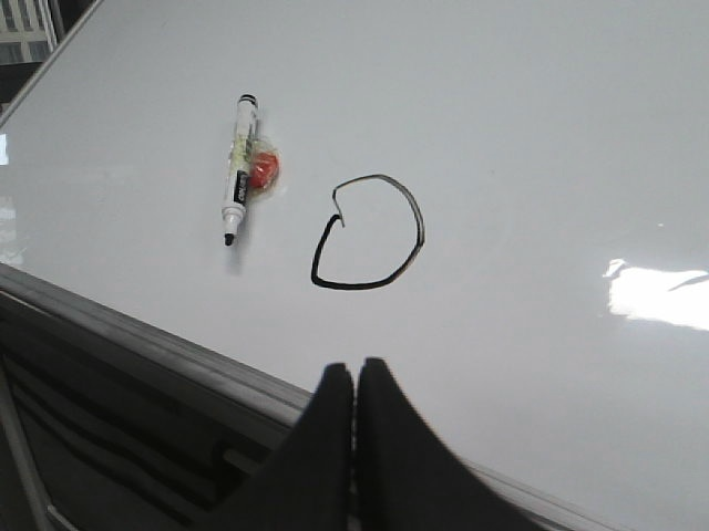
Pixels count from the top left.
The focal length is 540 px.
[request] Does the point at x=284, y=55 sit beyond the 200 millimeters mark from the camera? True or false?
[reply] True
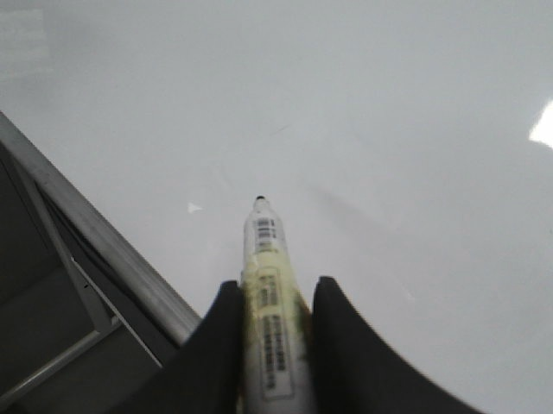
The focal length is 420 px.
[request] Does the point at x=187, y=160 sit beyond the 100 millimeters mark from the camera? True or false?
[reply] True
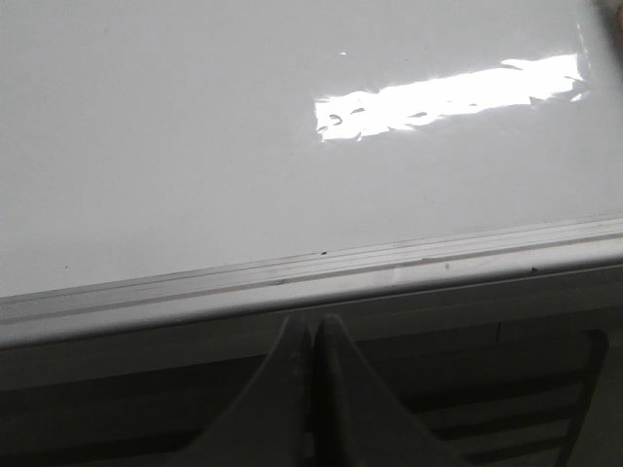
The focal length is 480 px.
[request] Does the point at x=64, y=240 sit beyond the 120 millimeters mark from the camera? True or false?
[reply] True
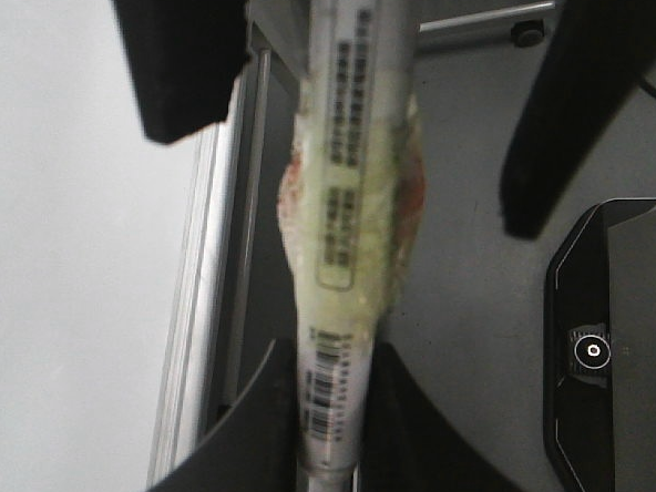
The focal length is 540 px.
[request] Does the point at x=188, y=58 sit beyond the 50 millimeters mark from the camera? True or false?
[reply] True
